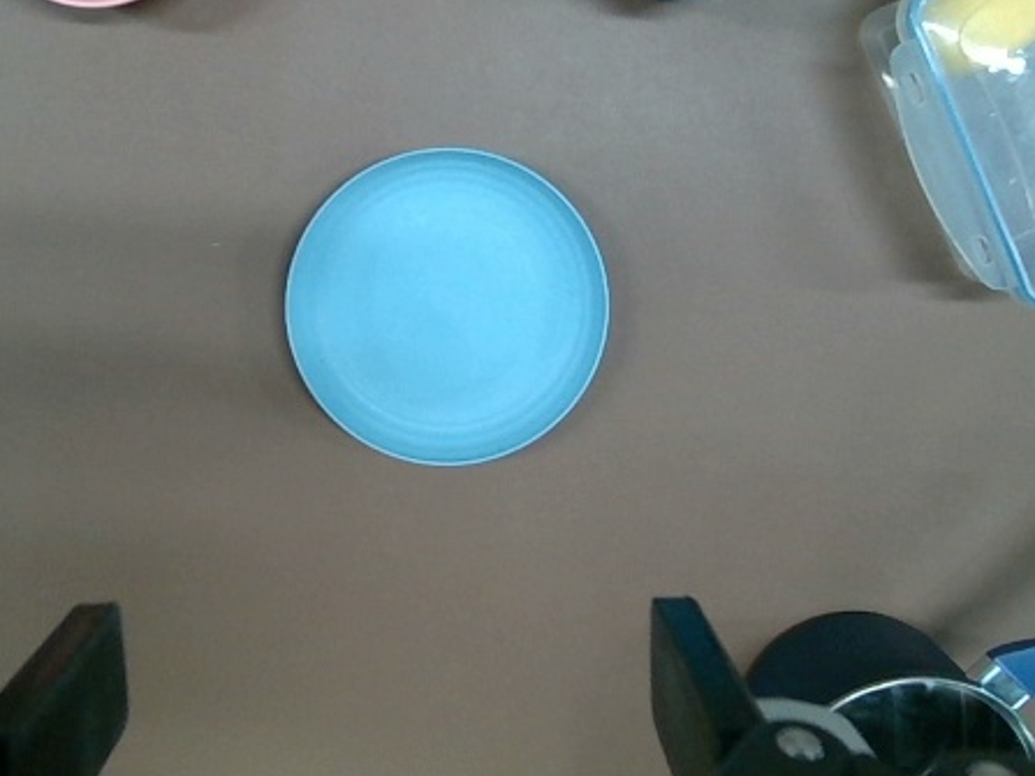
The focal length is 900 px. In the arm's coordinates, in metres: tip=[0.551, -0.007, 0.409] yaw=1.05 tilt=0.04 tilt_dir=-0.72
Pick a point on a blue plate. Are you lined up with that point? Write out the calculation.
Blue plate: at (445, 306)
Spot straight below the gripper: (431, 284)
Offset right in the picture ≈ 0.008 m
Offset up in the picture ≈ -0.015 m
Picture right, in the arm's axes = (cos(yaw), sin(yaw)) = (cos(1.05), sin(1.05)) = (0.498, 0.867)
Picture up, in the arm's axes = (-sin(yaw), cos(yaw)) = (-0.867, 0.498)
Move = offset right × picture right + offset up × picture up = 0.008 × (0.498, 0.867) + (-0.015) × (-0.867, 0.498) = (0.017, -0.001) m
Target = tip + move = (0.551, -0.007) + (0.017, -0.001) = (0.568, -0.008) m
Distance to move = √(0.017² + (-0.001)²) = 0.017 m
Lined up (within 0.02 m)? 0.017 < 0.02, so yes
